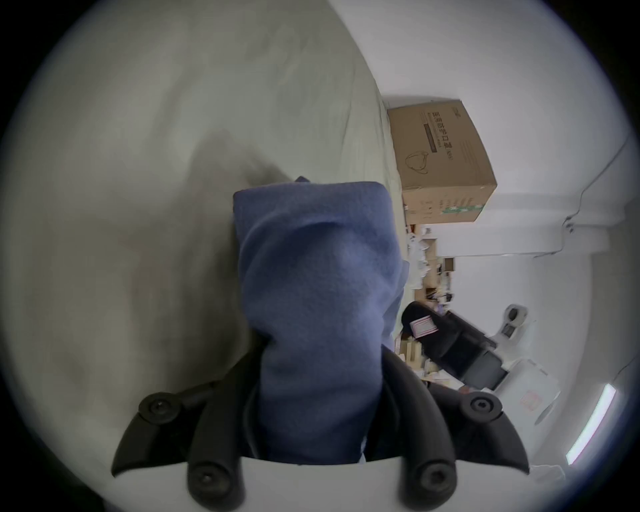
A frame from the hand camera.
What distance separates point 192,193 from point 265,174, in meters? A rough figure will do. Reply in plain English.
Between point 192,193 and point 265,174, the distance is 0.04m.

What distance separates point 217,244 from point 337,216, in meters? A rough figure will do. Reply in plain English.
Between point 217,244 and point 337,216, the distance is 0.05m.

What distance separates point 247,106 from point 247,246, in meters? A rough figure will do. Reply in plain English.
Between point 247,106 and point 247,246, the distance is 0.08m.

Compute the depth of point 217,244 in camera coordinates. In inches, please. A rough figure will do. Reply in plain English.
Relative to the camera, point 217,244 sits at a depth of 3in.

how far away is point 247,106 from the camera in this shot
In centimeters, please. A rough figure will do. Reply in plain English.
Along the camera's viewing axis, point 247,106 is 8cm out.

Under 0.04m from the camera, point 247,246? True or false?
False.

